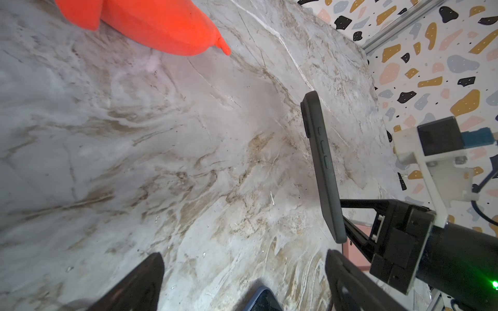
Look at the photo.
Give me the fingertip distance to the phone at (265, 299). I need it in cm. Reply in plain English.
From the fingertips, the distance to the phone at (265, 299) comes to 13.9 cm.

am i left of the orange whale toy
Reply YES or NO.
NO

The orange whale toy — how far ahead of the fingertips along the approach axis, in cm? Reply in plain English.
In the pointing direction, the distance still to close between the jaws and the orange whale toy is 13.9 cm.

Self-check: in my camera frame, up or down to aim at the orange whale toy? Reply in plain English.
Judging by the wrist camera, the tool tip reaches alignment with the orange whale toy by moving up.

